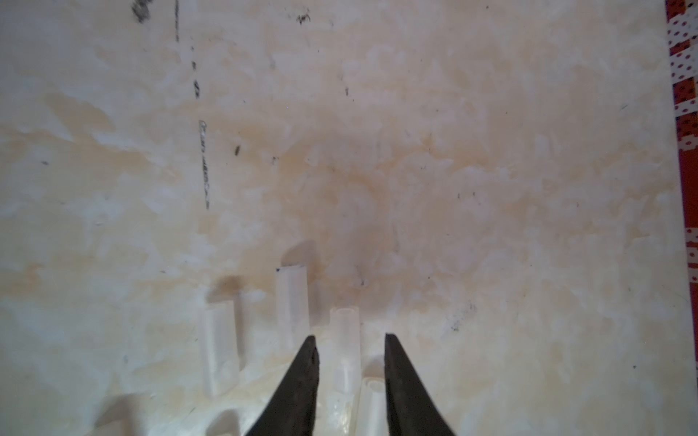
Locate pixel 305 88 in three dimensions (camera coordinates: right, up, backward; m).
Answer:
(-0.026, 0.067, -0.139)

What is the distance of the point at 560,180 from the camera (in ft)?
0.57

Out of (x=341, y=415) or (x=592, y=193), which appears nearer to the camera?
(x=341, y=415)

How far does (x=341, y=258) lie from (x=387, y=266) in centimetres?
2.7

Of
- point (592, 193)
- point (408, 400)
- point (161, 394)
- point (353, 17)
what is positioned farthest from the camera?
point (592, 193)

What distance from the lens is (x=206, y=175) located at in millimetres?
125

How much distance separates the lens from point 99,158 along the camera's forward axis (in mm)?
116

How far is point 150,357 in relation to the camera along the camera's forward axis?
114 millimetres

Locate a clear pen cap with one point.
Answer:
[345,339]

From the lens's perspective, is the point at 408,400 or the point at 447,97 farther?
the point at 447,97

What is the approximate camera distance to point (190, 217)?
0.400 feet

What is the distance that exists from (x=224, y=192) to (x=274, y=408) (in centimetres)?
9.7

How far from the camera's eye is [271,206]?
5.13 inches

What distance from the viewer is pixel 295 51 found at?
139mm

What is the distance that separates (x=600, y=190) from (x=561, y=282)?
0.07 m

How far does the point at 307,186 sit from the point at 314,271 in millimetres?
44

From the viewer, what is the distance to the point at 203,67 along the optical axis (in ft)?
0.42

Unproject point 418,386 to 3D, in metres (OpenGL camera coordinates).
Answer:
(0.019, -0.045, -0.069)
